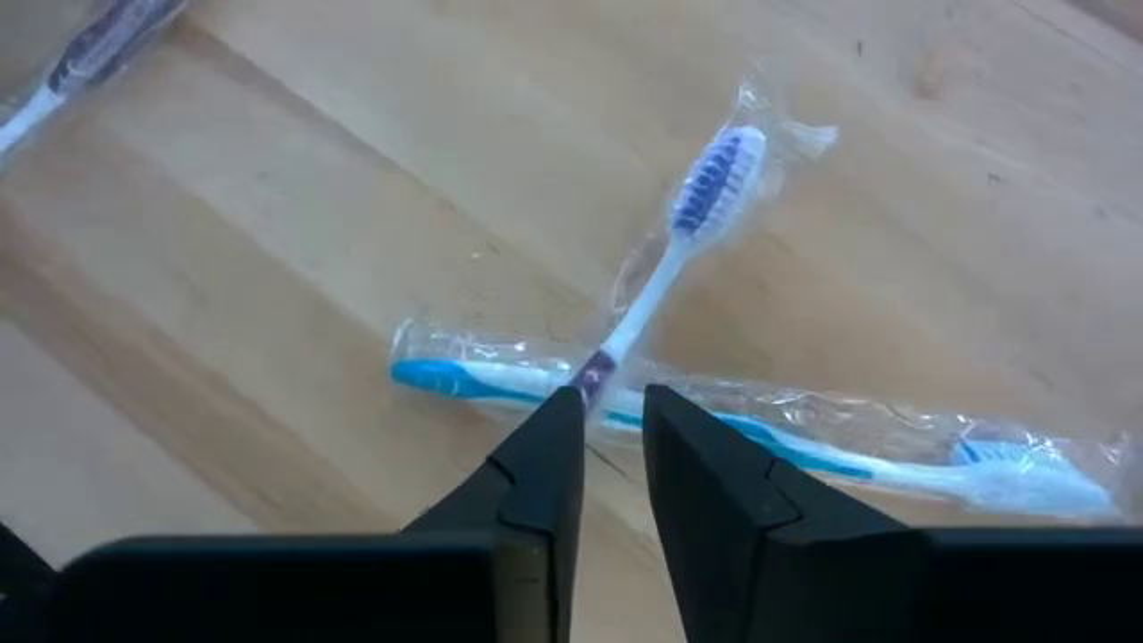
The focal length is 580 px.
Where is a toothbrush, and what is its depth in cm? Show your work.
Pixel: (104, 45)
Endpoints: (66, 49), (97, 84)
Apparent size = √((97 − 66)² + (84 − 49)²) = 47 px
Actual size ≈ 1.6 cm
Distance from the camera = focal length × actual size / apparent size = 580 × 1.6 / 47 = 19.7 cm
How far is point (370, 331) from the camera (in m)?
0.180
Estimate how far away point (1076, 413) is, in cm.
14.6
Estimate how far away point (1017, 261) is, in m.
0.147
